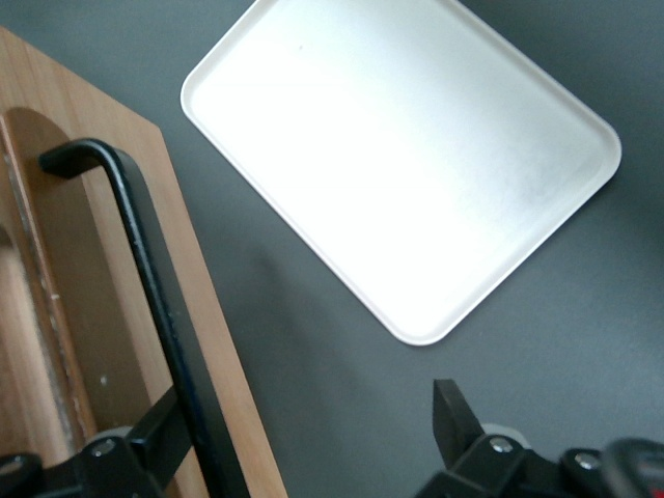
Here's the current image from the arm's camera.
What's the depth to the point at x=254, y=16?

0.430 m, roughly.

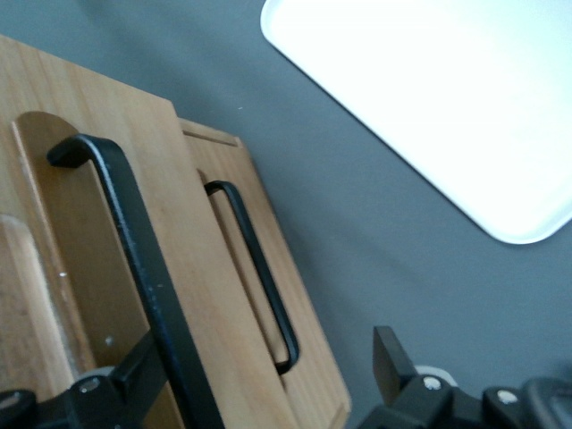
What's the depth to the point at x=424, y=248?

0.356 m, roughly.

